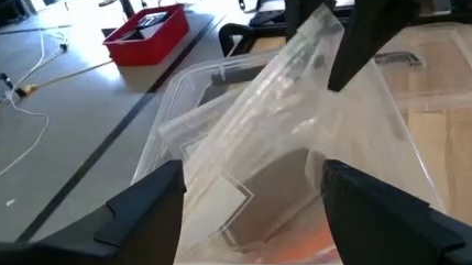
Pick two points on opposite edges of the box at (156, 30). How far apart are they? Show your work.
Actual size ~ 68.8 cm
Endpoints: (117, 63), (183, 8)
Size in pixels = sqrt((183 - 117)**2 + (63 - 8)**2) = 86 px
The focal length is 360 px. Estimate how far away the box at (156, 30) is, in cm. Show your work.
Depth = focal length * actual size / size in pixels = 360 * 68.8 / 86 = 288.0 cm
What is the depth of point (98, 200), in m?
1.609
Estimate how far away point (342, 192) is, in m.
0.085
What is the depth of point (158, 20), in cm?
279.5
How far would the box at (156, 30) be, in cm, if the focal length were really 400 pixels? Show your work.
Depth = focal length * actual size / size in pixels = 400 * 68.8 / 86 = 320.0 cm
